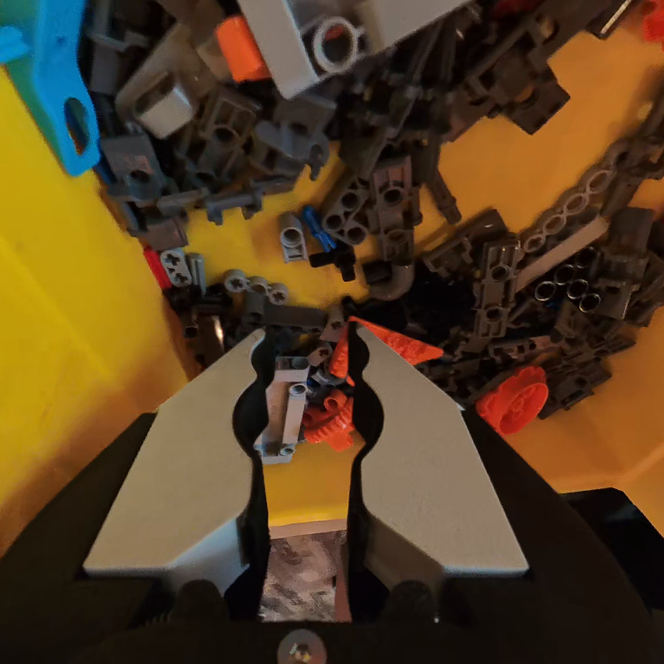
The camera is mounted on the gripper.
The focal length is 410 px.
From the viewpoint of this photo, the surface at (491,365) is one hundred eighty-six millimetres away.
The Euclidean distance from the surface at (481,440) to the surface at (463,160) measures eighty-four millimetres.
From the lens, the surface at (576,347) is about one hundred seventy millimetres away.
